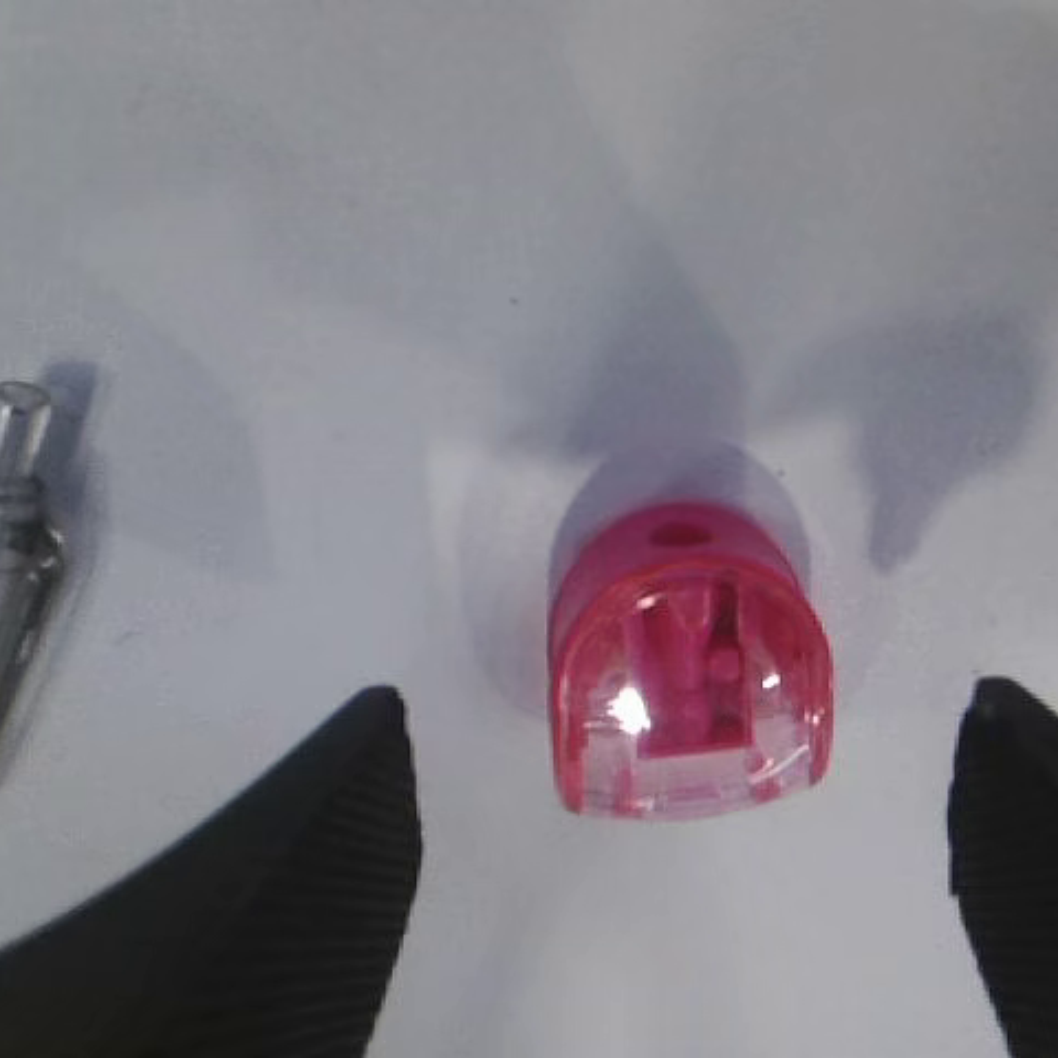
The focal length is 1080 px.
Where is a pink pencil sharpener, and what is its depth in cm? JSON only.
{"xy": [688, 644], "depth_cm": 13.5}
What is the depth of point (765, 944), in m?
0.17
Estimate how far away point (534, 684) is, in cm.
15.1
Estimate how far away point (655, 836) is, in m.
0.16
